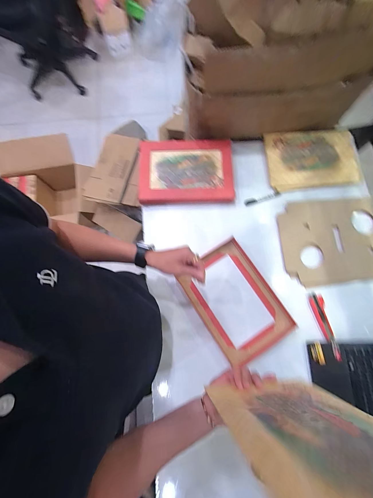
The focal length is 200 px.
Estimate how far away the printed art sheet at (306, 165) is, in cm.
73.3
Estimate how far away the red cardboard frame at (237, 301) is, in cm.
62.3
